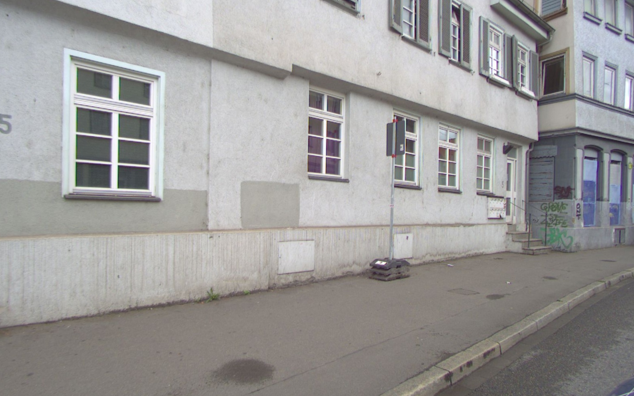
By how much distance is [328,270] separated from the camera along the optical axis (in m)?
7.32

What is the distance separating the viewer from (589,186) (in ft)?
47.6

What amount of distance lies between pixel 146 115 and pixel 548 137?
13805 millimetres

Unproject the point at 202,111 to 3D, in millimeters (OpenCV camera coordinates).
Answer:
(-1667, -1213, 5734)

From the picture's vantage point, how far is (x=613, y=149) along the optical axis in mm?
15063

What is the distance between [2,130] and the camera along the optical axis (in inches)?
161

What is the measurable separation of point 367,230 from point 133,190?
15.1 ft

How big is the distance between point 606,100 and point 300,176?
13.2 metres

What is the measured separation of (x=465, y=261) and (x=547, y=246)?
13.8ft

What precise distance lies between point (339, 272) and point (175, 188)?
3.48 metres

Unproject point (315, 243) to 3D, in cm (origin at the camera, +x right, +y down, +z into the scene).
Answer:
(-4, 78, 711)

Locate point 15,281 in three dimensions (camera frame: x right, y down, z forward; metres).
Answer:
(-3.20, 0.85, 3.99)

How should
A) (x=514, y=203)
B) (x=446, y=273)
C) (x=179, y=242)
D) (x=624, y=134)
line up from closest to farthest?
1. (x=179, y=242)
2. (x=446, y=273)
3. (x=514, y=203)
4. (x=624, y=134)

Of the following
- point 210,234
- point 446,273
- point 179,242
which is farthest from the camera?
point 446,273

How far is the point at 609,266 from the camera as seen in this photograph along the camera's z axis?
10352 millimetres

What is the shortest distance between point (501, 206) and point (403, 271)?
618 cm

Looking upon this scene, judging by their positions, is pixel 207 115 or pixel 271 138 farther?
pixel 271 138

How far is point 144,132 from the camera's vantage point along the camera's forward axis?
5220 millimetres

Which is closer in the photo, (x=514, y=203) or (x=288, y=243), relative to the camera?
(x=288, y=243)

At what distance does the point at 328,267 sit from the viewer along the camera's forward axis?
7336 mm

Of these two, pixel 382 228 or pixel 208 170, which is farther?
pixel 382 228

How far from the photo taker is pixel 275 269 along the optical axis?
646cm

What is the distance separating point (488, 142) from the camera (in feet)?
40.6
